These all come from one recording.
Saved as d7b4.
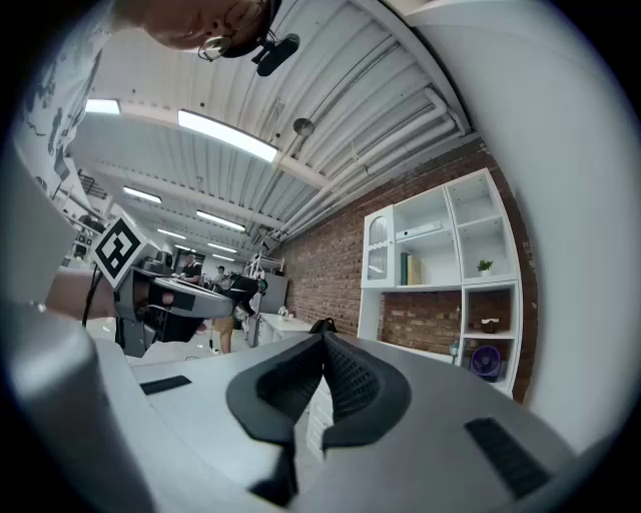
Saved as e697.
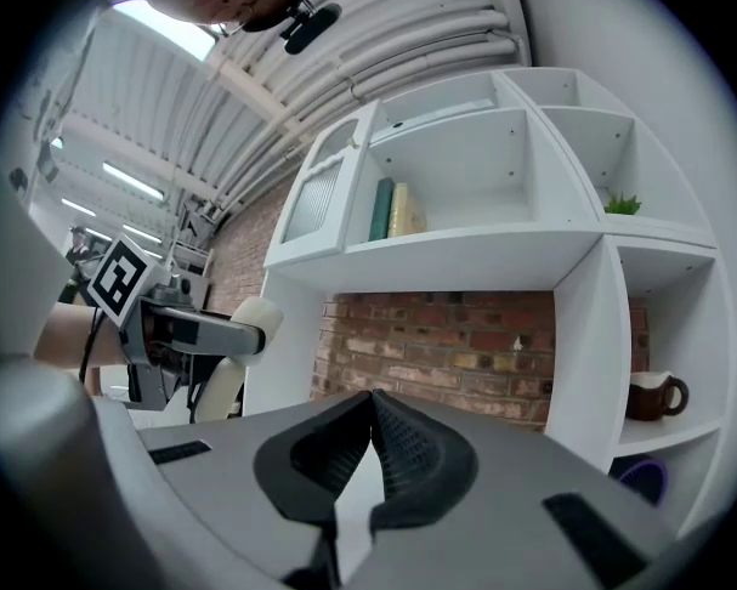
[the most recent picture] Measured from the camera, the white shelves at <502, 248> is 0.24 metres away.
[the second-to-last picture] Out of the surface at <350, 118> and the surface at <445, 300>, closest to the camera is the surface at <445, 300>.
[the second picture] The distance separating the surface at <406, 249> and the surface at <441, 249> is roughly 0.06 metres.
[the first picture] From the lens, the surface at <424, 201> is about 0.99 metres away.
